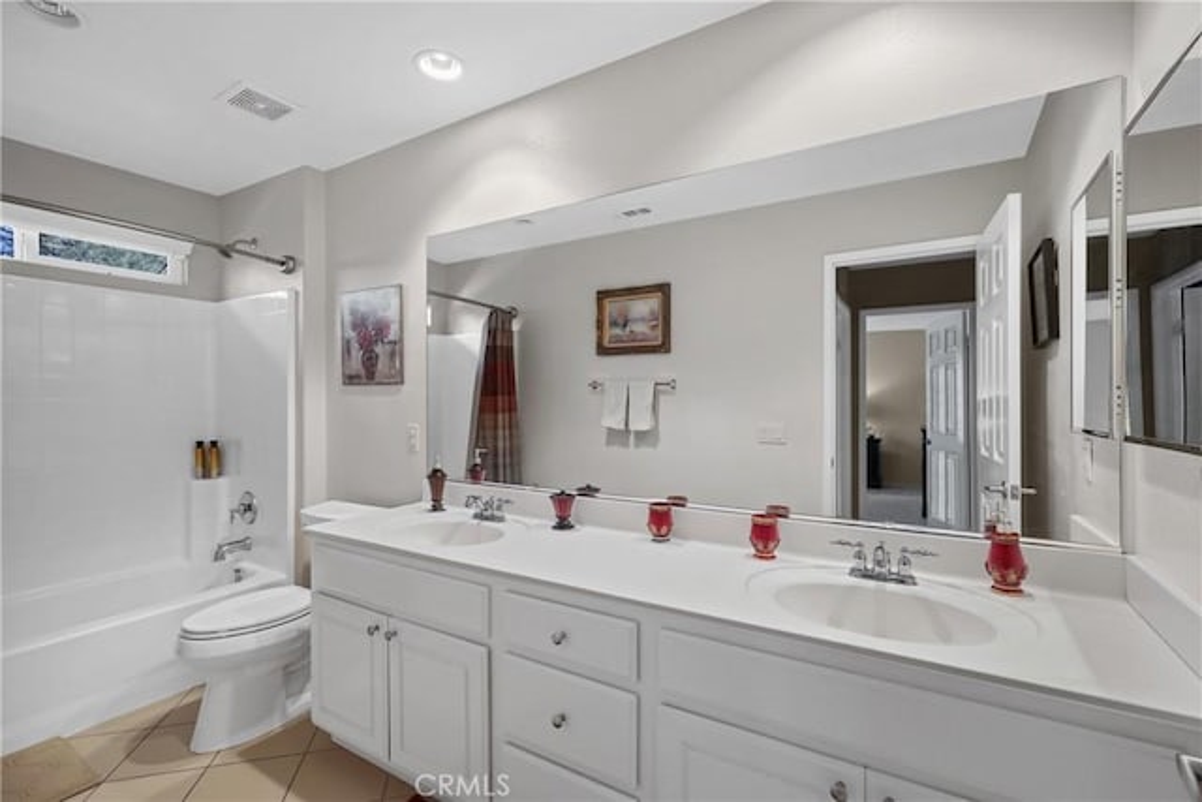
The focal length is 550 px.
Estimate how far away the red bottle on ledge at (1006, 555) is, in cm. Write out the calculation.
Edges: (1006, 524), (1006, 593)
Real size ≈ 15.8 cm
Size in pixels = 593 - 524 = 69 px
Depth = focal length * real size / size in pixels = 550 * 15.8 / 69 = 125.9 cm
